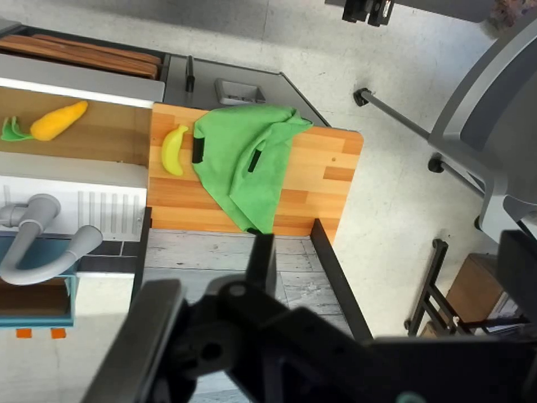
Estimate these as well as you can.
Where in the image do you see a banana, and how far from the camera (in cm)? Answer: (173, 151), 71 cm
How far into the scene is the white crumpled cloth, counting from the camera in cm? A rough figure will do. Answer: No white crumpled cloth in view
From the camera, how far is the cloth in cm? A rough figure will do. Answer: 70 cm
